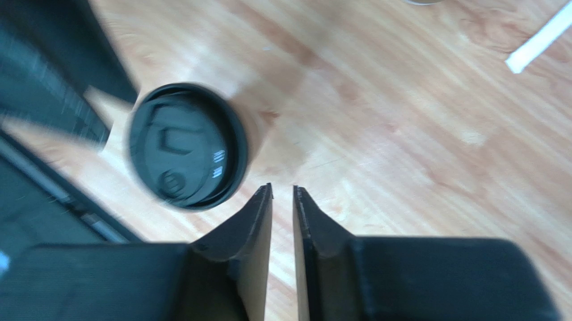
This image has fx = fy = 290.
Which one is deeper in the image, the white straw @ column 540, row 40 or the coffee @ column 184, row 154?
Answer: The white straw.
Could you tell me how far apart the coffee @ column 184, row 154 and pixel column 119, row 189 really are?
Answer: Approx. 0.191 metres.
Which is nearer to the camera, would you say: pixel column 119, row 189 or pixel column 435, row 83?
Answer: Pixel column 435, row 83.
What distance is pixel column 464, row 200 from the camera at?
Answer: Approx. 0.252 metres.
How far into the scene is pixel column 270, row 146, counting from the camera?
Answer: Approx. 0.278 metres.
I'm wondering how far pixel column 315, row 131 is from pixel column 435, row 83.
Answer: Approx. 0.108 metres.
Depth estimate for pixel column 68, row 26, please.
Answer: Approx. 0.124 metres.
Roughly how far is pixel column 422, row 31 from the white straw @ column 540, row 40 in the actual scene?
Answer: Approx. 0.085 metres.
